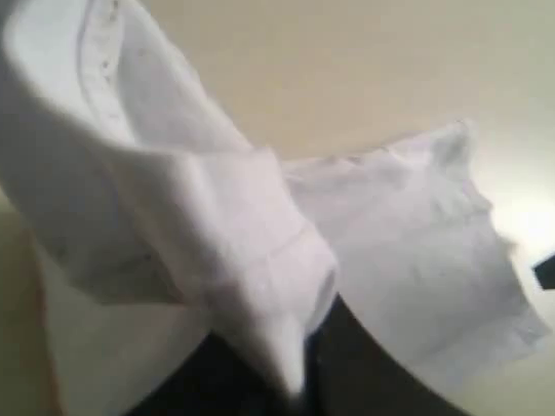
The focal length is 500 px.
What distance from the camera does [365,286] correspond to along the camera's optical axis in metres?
0.369

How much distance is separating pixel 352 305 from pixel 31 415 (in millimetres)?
201

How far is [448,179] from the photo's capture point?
483mm

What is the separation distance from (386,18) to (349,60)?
0.108 meters

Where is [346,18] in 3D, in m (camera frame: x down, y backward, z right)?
(-0.204, -0.532, 0.074)

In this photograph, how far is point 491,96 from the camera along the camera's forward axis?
2.037ft

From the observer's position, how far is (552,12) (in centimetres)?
84.3

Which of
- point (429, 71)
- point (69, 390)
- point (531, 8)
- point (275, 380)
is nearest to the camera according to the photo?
point (275, 380)

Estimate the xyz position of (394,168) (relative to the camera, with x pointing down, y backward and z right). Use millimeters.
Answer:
(-34, -428, 100)

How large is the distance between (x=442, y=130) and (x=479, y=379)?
24.0 centimetres

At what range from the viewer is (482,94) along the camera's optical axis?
2.006ft

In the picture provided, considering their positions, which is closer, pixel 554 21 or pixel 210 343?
pixel 210 343

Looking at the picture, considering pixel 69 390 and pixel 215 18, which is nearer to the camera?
pixel 69 390

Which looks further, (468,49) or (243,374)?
(468,49)

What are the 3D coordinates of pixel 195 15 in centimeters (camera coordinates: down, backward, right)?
(-16.5, -42.4, -7.0)

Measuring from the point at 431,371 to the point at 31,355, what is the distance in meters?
0.259

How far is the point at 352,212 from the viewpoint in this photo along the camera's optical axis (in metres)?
0.379

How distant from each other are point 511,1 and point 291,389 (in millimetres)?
856

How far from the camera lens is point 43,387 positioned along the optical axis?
26.7cm

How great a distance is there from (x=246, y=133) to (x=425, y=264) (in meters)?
0.180

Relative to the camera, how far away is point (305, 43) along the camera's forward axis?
482mm

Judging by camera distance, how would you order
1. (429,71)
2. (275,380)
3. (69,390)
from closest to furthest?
1. (275,380)
2. (69,390)
3. (429,71)

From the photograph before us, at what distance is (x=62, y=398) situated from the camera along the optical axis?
0.882 feet
